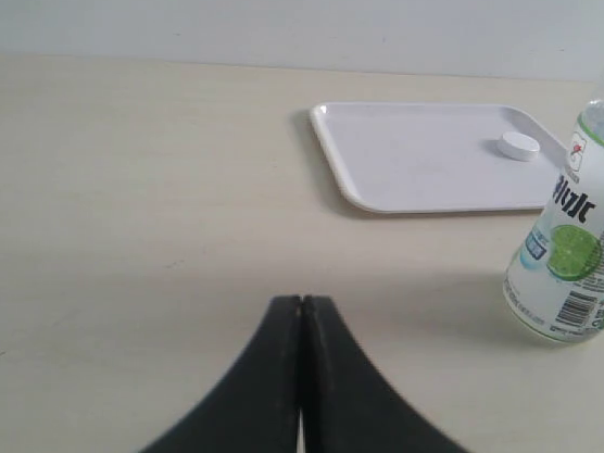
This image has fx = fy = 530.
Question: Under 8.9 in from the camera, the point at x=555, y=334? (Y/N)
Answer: N

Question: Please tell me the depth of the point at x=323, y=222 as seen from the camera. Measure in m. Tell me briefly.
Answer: The estimated depth of the point at x=323, y=222 from the camera is 0.432 m.

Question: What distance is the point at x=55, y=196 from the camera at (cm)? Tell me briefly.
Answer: The point at x=55, y=196 has a depth from the camera of 42.0 cm.

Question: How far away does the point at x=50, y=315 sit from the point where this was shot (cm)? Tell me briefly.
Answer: The point at x=50, y=315 appears at a camera distance of 33.2 cm.

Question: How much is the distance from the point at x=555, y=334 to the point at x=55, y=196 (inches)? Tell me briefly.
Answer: The straight-line distance between the point at x=555, y=334 and the point at x=55, y=196 is 14.7 in.

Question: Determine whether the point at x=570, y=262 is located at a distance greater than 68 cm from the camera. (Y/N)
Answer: N

